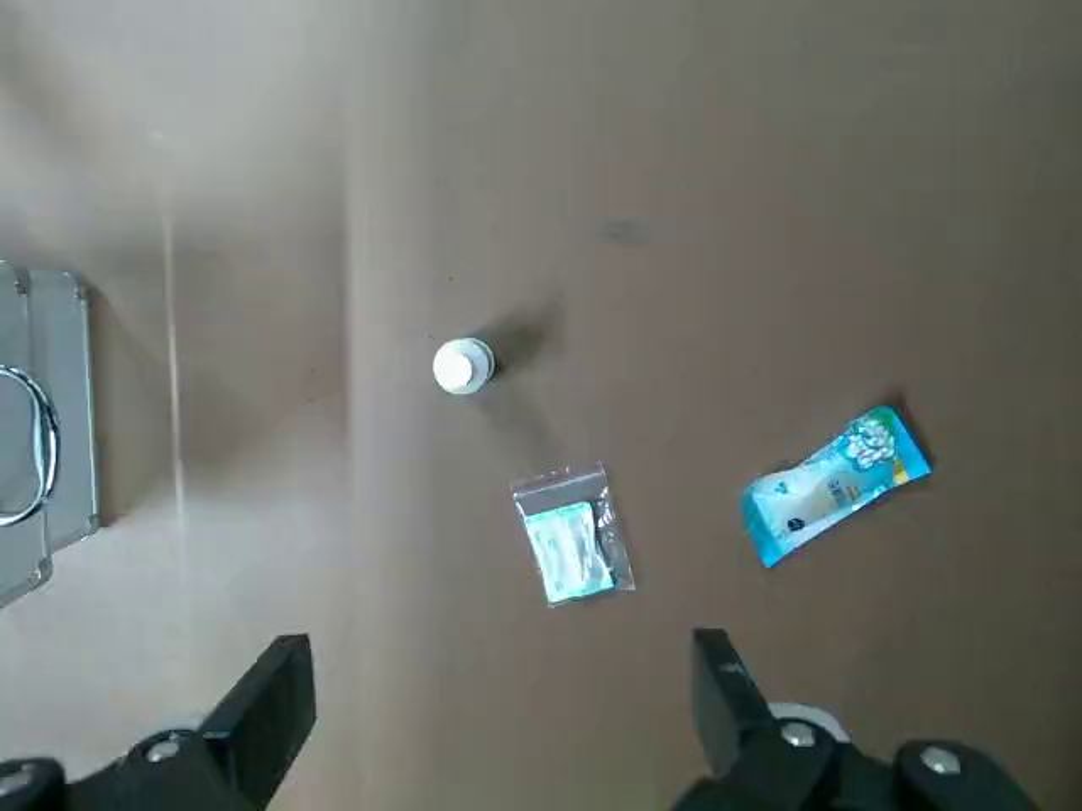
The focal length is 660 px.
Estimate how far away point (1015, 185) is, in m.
0.571
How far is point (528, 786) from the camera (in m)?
0.659
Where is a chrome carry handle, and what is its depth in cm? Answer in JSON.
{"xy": [46, 426], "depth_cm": 55.4}
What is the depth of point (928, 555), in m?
0.615
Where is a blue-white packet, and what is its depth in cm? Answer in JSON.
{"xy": [790, 506], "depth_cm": 60.3}
